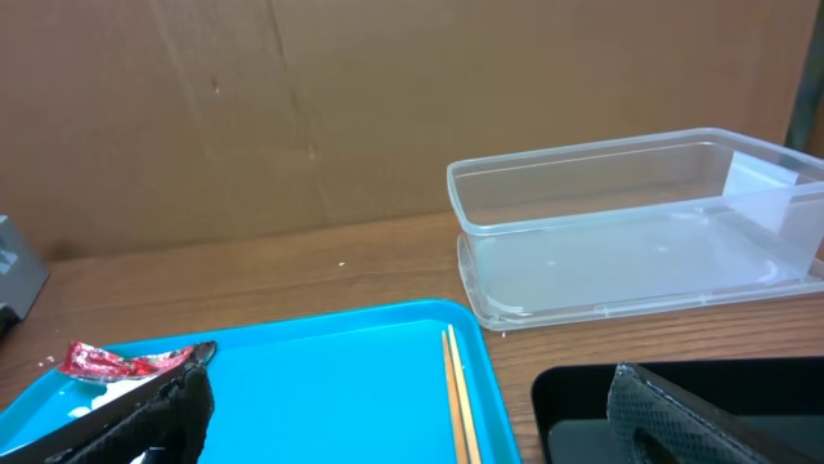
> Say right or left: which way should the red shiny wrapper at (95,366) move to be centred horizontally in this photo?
right
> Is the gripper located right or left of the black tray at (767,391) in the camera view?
left
